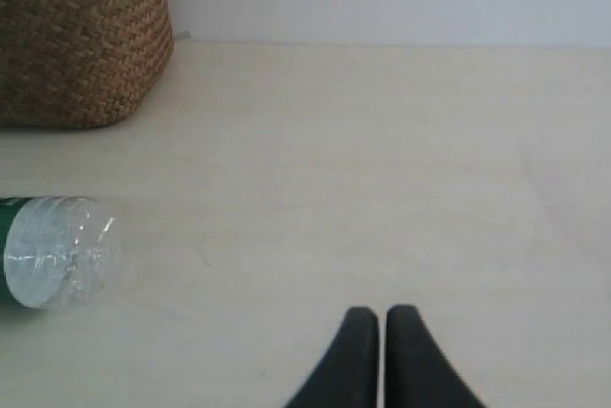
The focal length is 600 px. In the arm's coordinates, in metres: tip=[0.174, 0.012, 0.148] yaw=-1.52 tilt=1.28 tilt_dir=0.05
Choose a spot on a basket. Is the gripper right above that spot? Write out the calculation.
Basket: pixel (85, 22)
Spot straight below the gripper: below the image
Gap right in the image ≈ -0.224 m
Gap up in the image ≈ 0.362 m
Image right, in the arm's axes = (cos(yaw), sin(yaw)) = (cos(-1.52), sin(-1.52)) = (0.051, -0.999)
Image up, in the arm's axes = (-sin(yaw), cos(yaw)) = (0.999, 0.051)
Move = gap right * image right + gap up * image up = -0.224 * (0.051, -0.999) + 0.362 * (0.999, 0.051) = (0.350, 0.242) m
Target = tip + move = (0.174, 0.012) + (0.350, 0.242) = (0.524, 0.254) m
Length of the move = sqrt(0.350^2 + 0.242^2) = 0.426 m
Lined up (within 0.02 m)? 0.426 >= 0.02, so no
